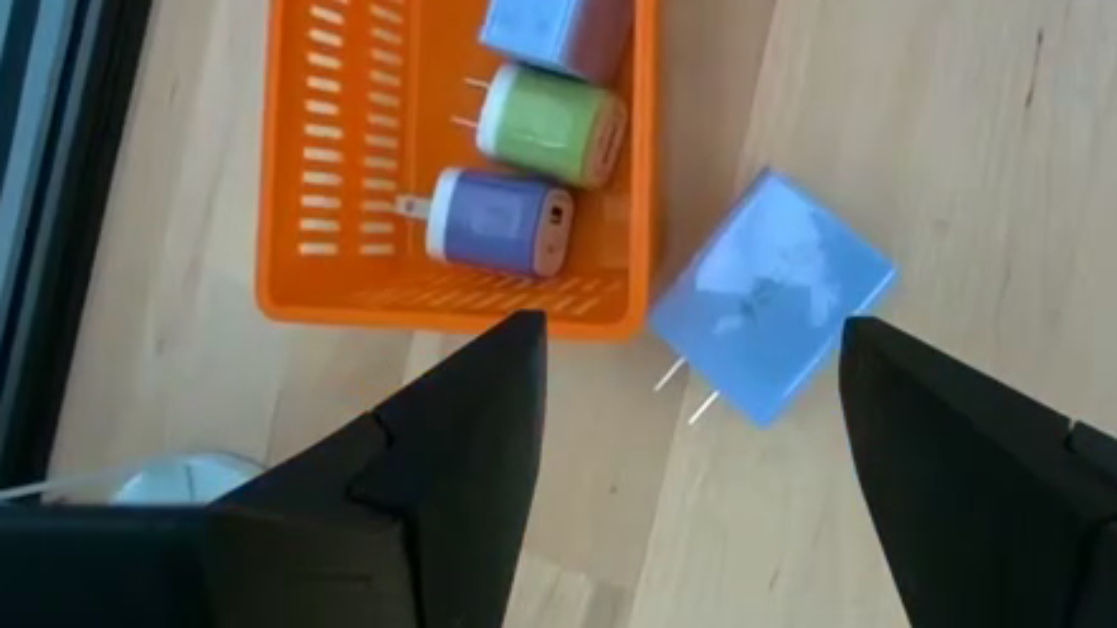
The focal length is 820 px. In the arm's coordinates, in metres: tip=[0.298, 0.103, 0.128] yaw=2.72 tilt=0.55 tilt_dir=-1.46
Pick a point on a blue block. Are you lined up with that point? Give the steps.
Blue block: at (786, 274)
Spot straight below the gripper: (782, 326)
Gap right in the picture ≈ 0.002 m
Gap up in the picture ≈ 0.013 m
Picture right, in the arm's axes = (cos(yaw), sin(yaw)) = (cos(2.72), sin(2.72)) = (-0.912, 0.409)
Picture up, in the arm's axes = (-sin(yaw), cos(yaw)) = (-0.409, -0.912)
Move = gap right * picture right + gap up * picture up = 0.002 * (-0.912, 0.409) + 0.013 * (-0.409, -0.912) = (-0.007, -0.011) m
Goal = tip + move = (0.298, 0.103) + (-0.007, -0.011) = (0.291, 0.092) m
Length of the move = sqrt((-0.007)^2 + (-0.011)^2) = 0.013 m
Lined up (within 0.02 m)? 0.013 < 0.02, so yes
